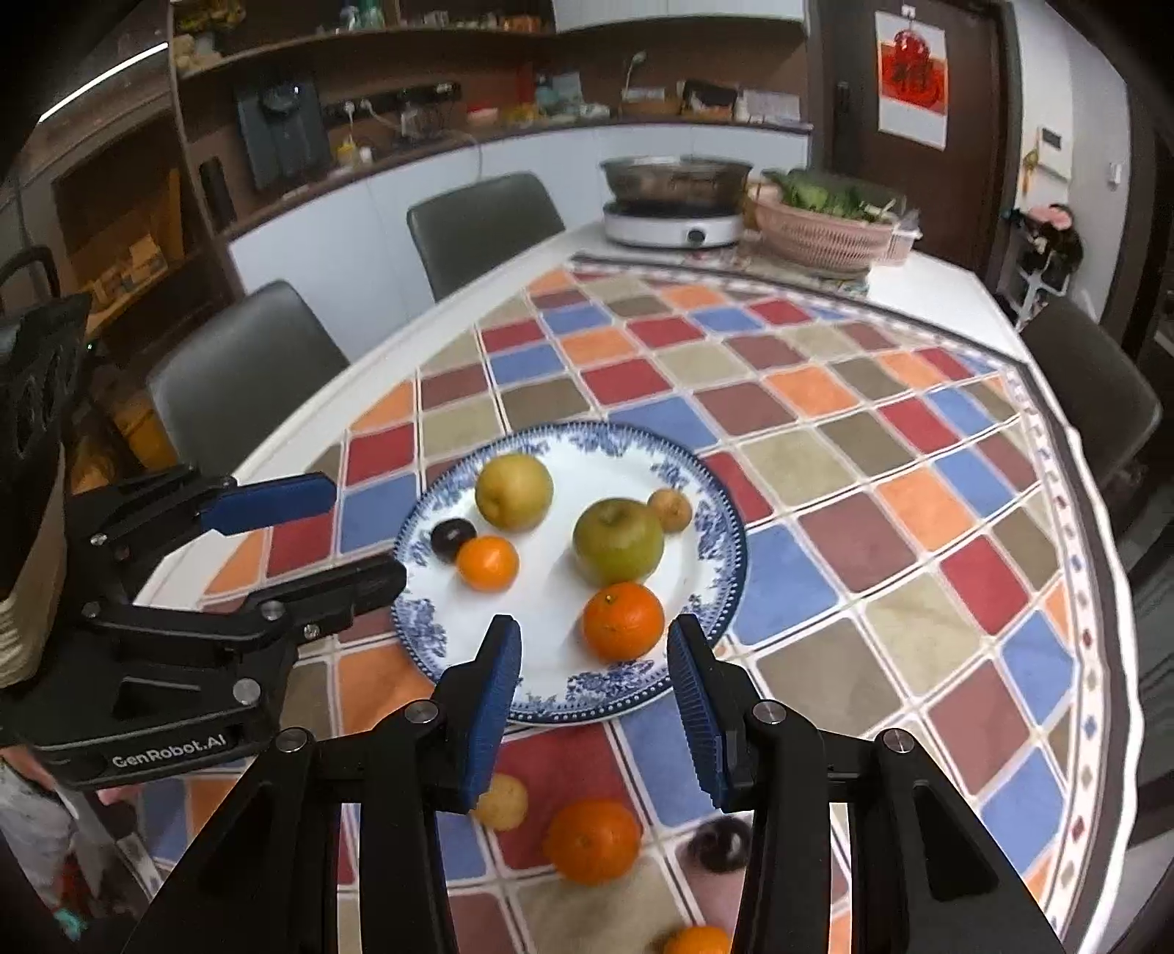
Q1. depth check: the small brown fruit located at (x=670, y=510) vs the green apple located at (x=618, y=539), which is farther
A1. the small brown fruit

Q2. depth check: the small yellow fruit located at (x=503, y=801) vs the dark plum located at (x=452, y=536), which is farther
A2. the dark plum

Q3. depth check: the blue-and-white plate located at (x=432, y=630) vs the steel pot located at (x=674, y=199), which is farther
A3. the steel pot

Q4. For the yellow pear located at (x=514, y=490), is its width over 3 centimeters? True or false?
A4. true

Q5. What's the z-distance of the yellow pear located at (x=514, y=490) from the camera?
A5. 10.3 inches

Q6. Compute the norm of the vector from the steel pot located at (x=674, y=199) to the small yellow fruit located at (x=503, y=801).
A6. 29.5 inches

